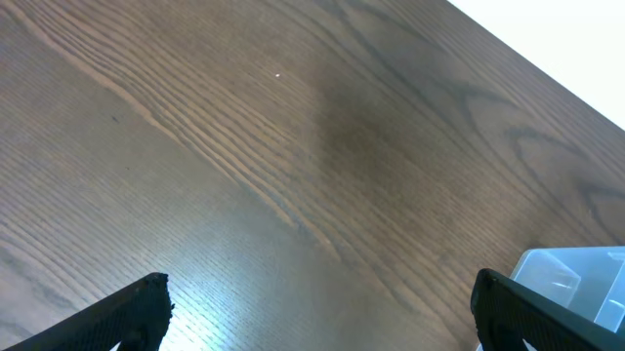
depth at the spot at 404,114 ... 38.2 cm
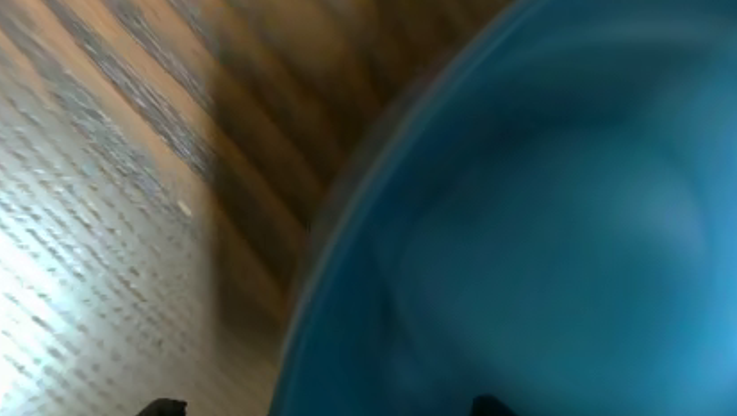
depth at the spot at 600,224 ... 15.3 cm
